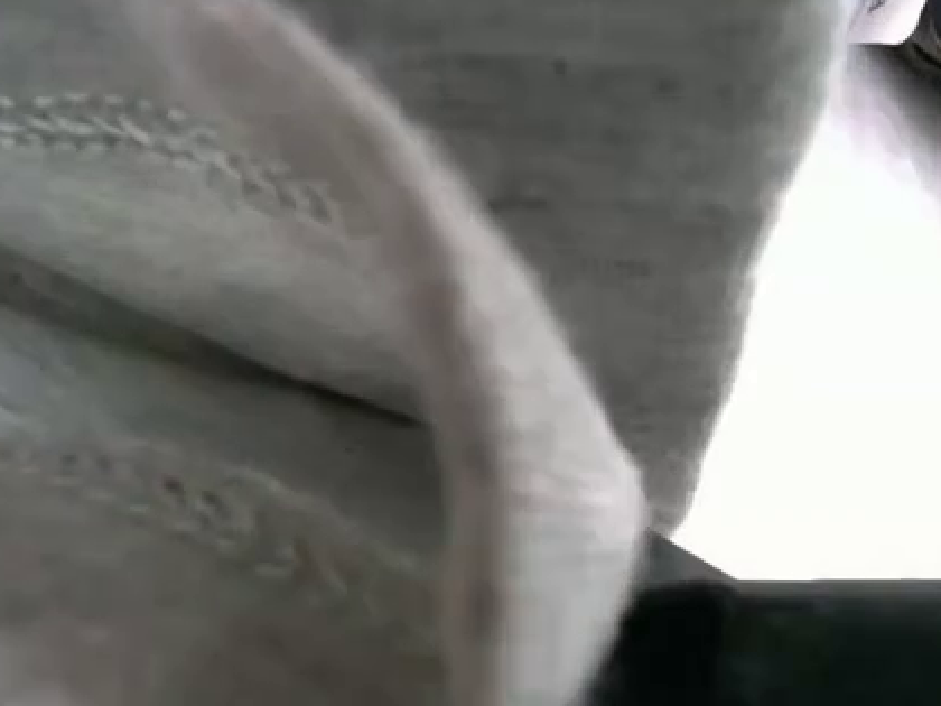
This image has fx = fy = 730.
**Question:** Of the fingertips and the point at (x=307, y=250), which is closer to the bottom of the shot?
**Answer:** the fingertips

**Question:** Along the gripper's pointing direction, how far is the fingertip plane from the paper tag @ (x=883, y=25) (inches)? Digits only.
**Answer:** 5.9

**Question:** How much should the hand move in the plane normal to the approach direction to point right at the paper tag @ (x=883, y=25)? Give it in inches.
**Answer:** right 6.0 / up 2.5

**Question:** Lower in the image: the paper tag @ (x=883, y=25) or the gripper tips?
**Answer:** the gripper tips

